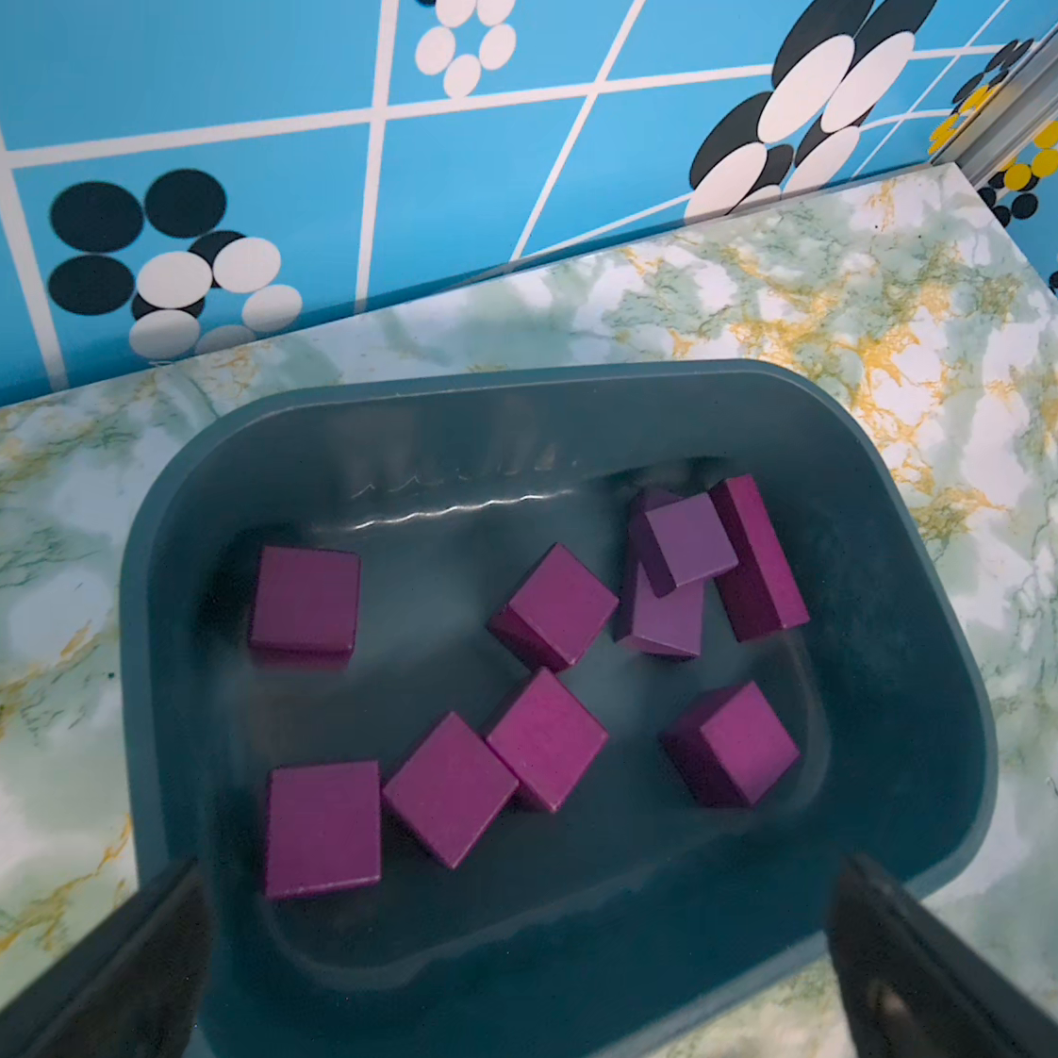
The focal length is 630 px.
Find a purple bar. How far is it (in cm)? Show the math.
Position in the image: (454, 784)
Edge pixels: (411, 755), (489, 824)
Size in pixels = √((489 - 411)² + (824 - 755)²) = 104 px
Real size ≈ 2.9 cm
Distance from the camera = focal length × real size / size in pixels = 630 × 2.9 / 104 = 17.6 cm
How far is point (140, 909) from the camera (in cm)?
8.1
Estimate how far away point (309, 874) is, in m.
0.165
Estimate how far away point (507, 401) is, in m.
0.195
